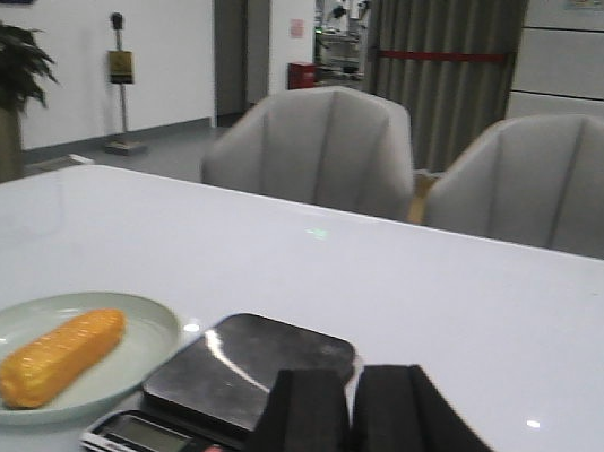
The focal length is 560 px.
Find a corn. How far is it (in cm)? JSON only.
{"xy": [32, 375], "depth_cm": 43.2}
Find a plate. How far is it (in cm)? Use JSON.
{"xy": [151, 339], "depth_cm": 54.2}
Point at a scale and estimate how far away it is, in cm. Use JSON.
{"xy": [175, 435], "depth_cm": 40.1}
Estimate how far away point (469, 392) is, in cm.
51.2
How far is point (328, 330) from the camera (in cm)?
59.6
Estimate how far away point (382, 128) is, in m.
1.208
